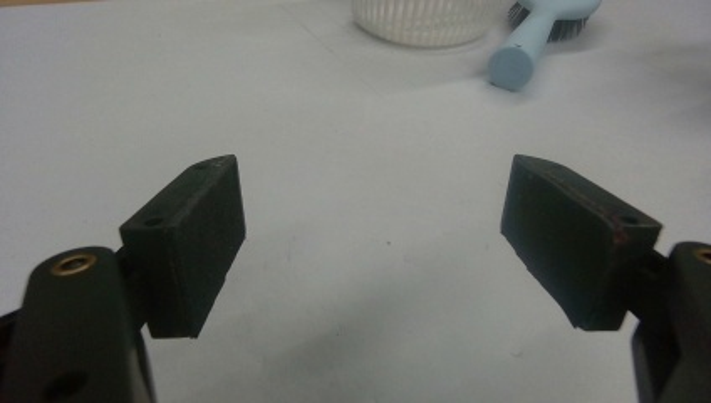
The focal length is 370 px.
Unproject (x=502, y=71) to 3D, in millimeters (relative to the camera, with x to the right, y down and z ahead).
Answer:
(100, -89, 249)

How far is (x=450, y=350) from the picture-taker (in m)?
0.126

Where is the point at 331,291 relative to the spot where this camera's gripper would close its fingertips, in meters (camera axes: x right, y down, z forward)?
(-0.014, 0.038, 0.030)

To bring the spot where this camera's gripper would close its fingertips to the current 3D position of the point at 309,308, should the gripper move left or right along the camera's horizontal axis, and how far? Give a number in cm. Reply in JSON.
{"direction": "left", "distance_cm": 2.2}

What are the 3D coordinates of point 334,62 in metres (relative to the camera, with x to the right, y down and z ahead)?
(-0.016, -0.100, 0.263)

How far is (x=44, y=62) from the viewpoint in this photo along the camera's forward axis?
0.228 metres

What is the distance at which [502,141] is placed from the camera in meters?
0.213

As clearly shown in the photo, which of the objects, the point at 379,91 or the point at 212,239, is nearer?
the point at 212,239

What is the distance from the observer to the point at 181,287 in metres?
0.072

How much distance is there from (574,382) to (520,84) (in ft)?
0.636

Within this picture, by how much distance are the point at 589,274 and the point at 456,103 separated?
181 mm

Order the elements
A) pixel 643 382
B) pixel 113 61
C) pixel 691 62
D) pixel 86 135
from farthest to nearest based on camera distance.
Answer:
pixel 691 62 → pixel 113 61 → pixel 86 135 → pixel 643 382

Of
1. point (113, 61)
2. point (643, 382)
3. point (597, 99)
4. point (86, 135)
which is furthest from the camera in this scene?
point (597, 99)

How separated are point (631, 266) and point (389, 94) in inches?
7.40

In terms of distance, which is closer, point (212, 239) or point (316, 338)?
point (212, 239)

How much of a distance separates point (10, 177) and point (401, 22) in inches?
9.72

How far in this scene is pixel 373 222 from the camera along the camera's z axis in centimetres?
16.3

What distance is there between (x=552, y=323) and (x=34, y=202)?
21.5 cm

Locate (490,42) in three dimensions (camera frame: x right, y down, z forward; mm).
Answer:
(116, -137, 311)

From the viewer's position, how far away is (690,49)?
0.342 m

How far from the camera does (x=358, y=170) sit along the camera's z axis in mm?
185

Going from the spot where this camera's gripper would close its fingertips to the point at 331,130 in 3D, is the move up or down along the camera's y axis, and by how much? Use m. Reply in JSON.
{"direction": "up", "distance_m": 0.036}

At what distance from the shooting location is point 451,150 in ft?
0.668

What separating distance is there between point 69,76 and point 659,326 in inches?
11.64

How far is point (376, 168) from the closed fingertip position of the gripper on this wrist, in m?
0.080

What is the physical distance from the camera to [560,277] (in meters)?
0.085

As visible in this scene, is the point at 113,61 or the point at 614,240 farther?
the point at 113,61
